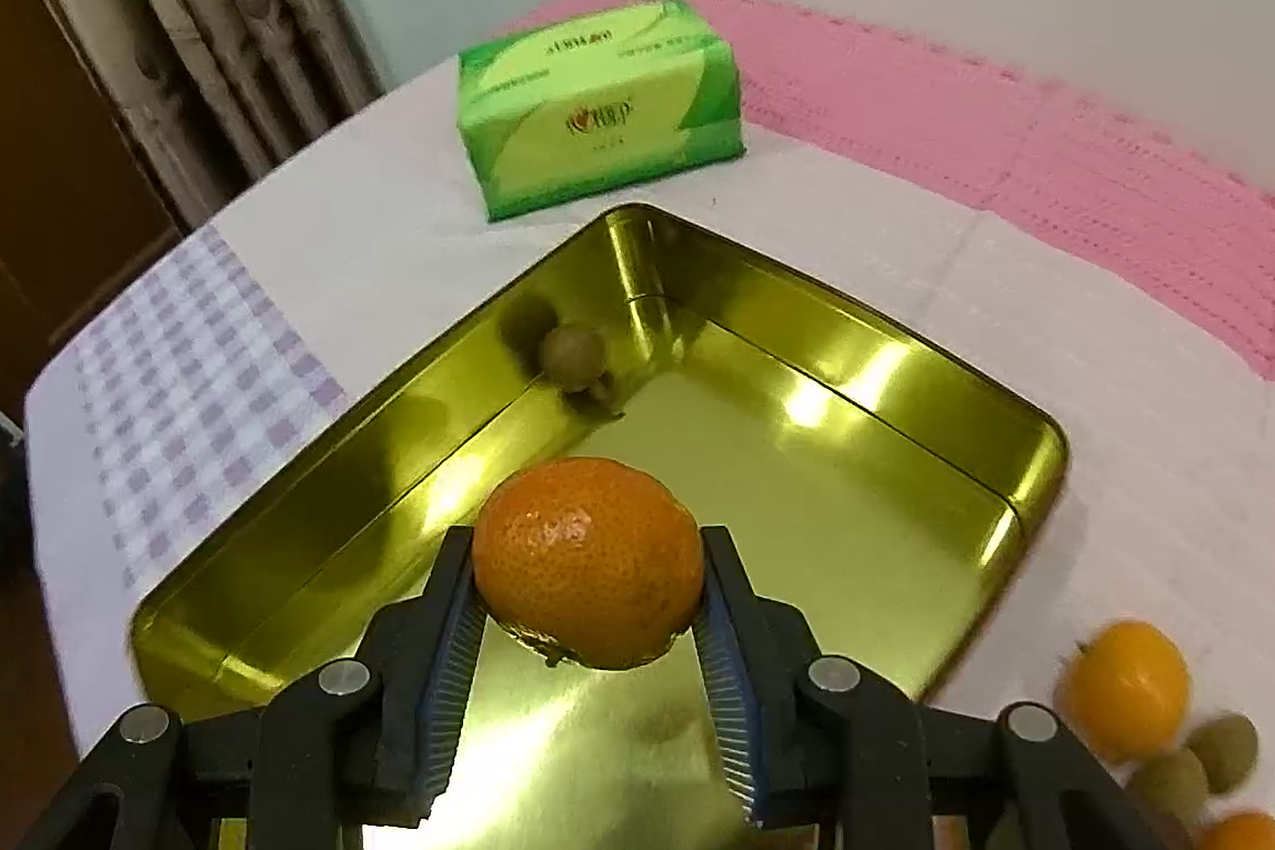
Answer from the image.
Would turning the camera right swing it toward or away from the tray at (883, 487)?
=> toward
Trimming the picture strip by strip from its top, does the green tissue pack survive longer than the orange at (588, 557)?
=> no
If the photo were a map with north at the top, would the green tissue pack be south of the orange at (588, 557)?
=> no
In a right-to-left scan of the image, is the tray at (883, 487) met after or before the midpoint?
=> before
